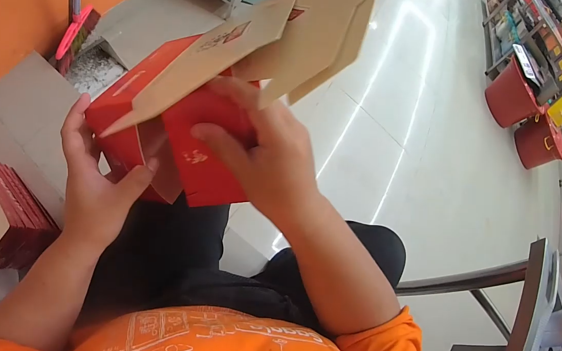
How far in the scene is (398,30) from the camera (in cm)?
481.7

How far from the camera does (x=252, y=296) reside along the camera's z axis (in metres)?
0.389

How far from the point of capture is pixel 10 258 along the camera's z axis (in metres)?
0.349

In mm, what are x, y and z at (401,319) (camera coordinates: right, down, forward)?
(148, 160, 313)

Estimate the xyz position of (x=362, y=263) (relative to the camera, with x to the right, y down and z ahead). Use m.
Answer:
(0.083, 0.084, 0.292)

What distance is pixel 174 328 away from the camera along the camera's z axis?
229 mm

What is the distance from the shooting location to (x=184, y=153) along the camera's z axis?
0.246 meters

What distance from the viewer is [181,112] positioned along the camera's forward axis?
221 mm

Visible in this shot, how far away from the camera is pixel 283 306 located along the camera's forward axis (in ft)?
1.281

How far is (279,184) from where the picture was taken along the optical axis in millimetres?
226

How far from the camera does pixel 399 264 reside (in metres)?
0.522
